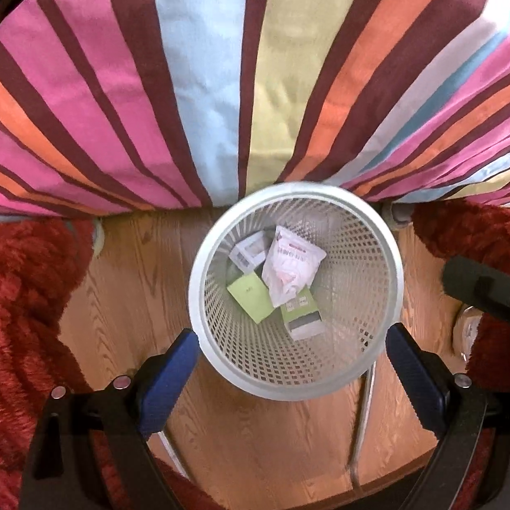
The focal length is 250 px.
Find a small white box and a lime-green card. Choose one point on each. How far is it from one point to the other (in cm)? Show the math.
Small white box: pixel (247, 255), depth ≈ 38.8 cm
Lime-green card: pixel (251, 303), depth ≈ 40.9 cm
Offset in the image plane ≈ 7.8 cm
Depth offset = 40.9 − 38.8 = 2.1 cm
Straight-line distance = √(offset in the image plane² + depth offset²) = √(7.8² + 2.1²) = 8.1 cm
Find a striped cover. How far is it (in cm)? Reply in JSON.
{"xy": [218, 100], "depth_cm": 9.7}
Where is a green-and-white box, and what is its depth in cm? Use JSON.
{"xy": [302, 318], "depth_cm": 37.6}
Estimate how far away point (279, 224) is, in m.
0.40
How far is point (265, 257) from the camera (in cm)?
39.5
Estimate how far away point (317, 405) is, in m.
0.53
